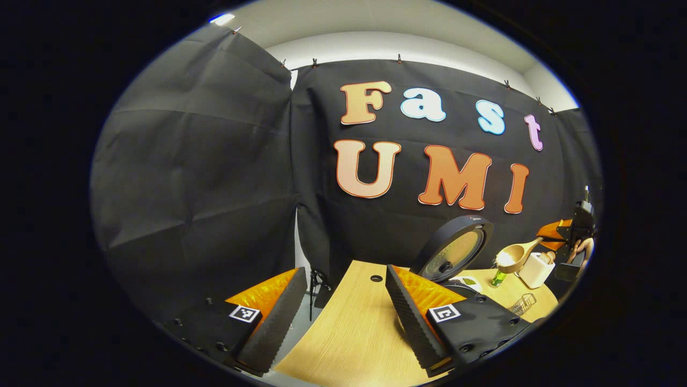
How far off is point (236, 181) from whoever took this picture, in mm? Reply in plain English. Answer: From the lens, point (236, 181) is about 574mm away.
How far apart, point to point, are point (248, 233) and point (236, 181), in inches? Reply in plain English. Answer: Point (248, 233) and point (236, 181) sit about 9.9in from each other.
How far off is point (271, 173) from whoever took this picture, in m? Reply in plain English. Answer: From where the picture was taken, point (271, 173) is about 0.791m away.
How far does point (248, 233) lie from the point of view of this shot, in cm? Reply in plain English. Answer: The camera sees point (248, 233) at a depth of 62.9cm.
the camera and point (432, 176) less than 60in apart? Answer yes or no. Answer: Yes.
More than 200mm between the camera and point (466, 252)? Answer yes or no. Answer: Yes.
